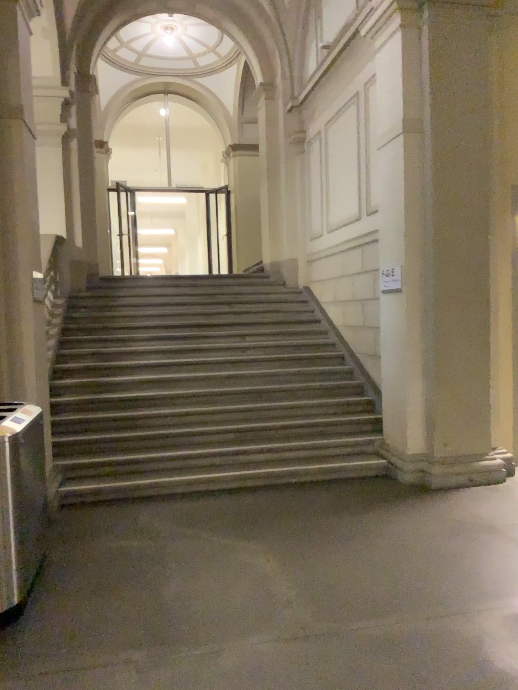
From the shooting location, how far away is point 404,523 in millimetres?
4125

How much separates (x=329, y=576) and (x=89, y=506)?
2.20 meters

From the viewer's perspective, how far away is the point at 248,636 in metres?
2.79

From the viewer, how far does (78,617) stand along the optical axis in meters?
2.99

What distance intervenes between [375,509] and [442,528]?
0.57m

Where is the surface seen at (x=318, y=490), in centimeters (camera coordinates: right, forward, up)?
(50, 492, -126)

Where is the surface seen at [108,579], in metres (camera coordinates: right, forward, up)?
(-0.90, 3.40, -1.40)

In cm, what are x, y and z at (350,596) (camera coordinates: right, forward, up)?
(49, 313, -138)

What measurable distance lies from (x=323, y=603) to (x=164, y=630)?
0.84 meters

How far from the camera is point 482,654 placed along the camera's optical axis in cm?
258

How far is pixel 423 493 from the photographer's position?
475cm

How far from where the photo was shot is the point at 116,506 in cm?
463

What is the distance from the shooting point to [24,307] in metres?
4.47

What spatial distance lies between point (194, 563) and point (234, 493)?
131 centimetres

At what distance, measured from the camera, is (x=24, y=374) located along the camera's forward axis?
4516 millimetres

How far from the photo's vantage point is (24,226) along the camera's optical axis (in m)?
4.49

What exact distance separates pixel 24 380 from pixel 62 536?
1.26 m
